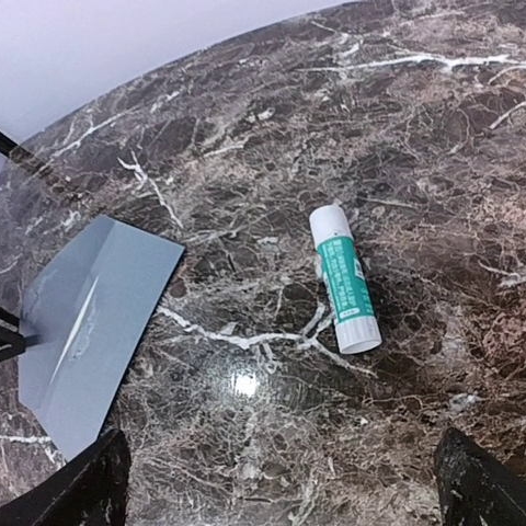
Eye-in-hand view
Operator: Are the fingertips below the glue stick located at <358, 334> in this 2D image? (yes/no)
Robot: Yes.
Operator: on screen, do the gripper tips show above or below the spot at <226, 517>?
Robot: The gripper tips appear above the spot at <226, 517> in the 2D image.
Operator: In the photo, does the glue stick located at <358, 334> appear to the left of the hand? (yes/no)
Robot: no
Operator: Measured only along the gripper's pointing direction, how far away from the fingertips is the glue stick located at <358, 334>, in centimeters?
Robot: Roughly 9.6 cm ahead of the tips.
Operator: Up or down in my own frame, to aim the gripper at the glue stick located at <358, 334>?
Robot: It's down.
